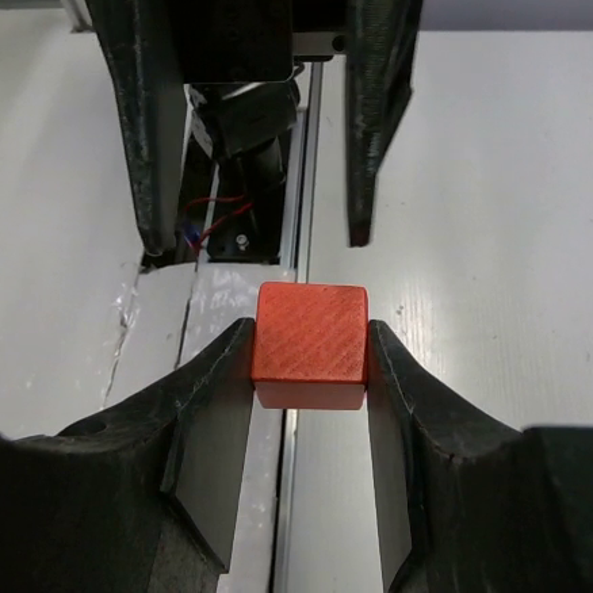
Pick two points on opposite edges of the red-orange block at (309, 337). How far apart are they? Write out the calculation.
Actual size ≈ 3.4 cm
Edges: (308, 407), (311, 284)
Size in the image = √((311 - 308)² + (407 - 284)²) = 123 px
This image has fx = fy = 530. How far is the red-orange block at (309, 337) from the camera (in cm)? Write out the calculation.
Depth = focal length · actual size / size in the image = 530 · 3.4 / 123 = 14.7 cm
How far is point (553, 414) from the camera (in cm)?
41.7
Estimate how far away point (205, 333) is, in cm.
45.9
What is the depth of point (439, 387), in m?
0.09
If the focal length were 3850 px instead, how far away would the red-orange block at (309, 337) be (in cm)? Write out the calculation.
Depth = focal length · actual size / size in the image = 3850 · 3.4 / 123 = 106.4 cm
